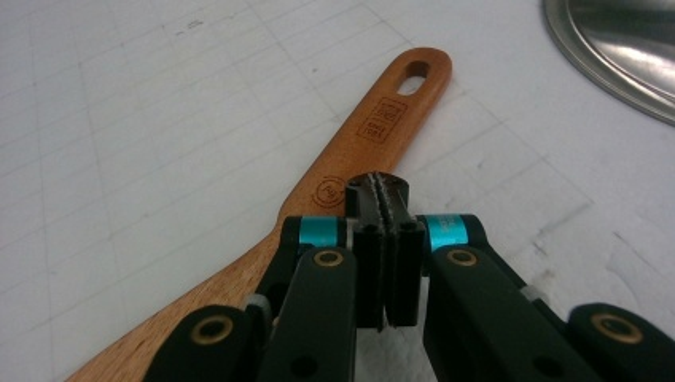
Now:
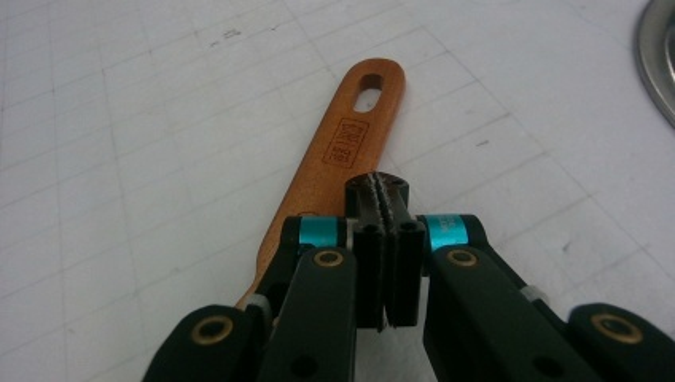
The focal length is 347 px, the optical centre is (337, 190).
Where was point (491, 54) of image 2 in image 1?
[420, 21]
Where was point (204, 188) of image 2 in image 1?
[171, 149]
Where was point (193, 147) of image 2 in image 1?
[161, 117]
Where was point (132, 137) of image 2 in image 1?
[107, 115]
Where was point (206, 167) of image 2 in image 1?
[172, 133]
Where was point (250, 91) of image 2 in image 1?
[211, 68]
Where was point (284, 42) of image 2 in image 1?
[241, 26]
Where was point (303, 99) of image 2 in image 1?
[257, 71]
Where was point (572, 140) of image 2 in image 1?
[488, 82]
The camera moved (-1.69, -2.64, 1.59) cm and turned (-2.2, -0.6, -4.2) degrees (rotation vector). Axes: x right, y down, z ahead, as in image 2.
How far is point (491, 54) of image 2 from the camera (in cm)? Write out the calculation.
Match in image 1: (420, 21)
Lens distortion: small
With the camera's turn undone = (420, 21) rotated by (2.2, 0.6, 4.2) degrees = (438, 11)
Disparity in x = 438 - 491 = -53 px
Pixels from centre = 438 - 337 = 101 px
Depth = (focal length * move right - pixels from centre * move ahead) / disparity = (347 * (-1.69) - 101 * 1.59) / (-53) = (-586.43 - 160.59) / (-53) = -747.02 / (-53) = 14.1 cm
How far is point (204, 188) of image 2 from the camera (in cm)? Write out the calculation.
Match in image 1: (171, 149)
Lens distortion: small
With the camera's turn undone = (171, 149) rotated by (2.2, 0.6, 4.2) degrees = (178, 124)
Disparity in y = 124 - 188 = -64 px
Pixels from centre = 124 - 190 = -66 px
Depth = (focal length * move down - pixels from centre * move ahead) / disparity = (347 * (-2.64) - (-66) * 1.59) / (-64) = (-916.08 - (-104.94)) / (-64) = -811.14 / (-64) = 12.7 cm
